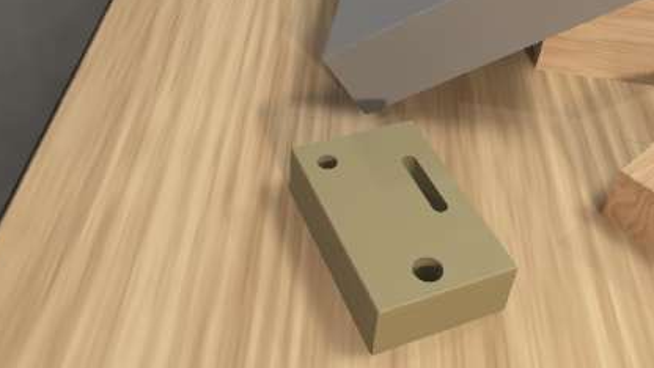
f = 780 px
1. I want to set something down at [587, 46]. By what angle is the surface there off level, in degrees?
90
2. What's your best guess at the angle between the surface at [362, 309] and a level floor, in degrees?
90
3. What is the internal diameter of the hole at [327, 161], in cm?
1
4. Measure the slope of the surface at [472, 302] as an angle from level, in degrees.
90
